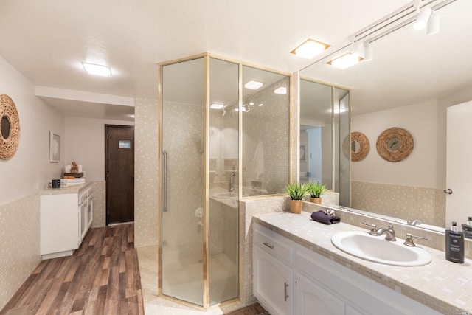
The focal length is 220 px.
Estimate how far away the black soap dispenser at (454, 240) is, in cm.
113.0
